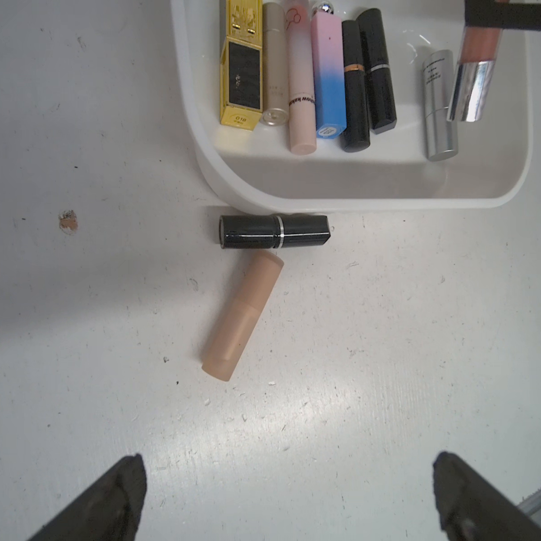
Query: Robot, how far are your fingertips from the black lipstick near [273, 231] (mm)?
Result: 139 mm
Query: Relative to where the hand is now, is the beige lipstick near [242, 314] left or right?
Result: Left
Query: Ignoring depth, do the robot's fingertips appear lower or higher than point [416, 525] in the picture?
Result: Higher
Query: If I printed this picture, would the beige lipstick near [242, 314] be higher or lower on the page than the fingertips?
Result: Higher
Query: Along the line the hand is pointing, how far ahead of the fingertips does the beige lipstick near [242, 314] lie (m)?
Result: 0.12 m
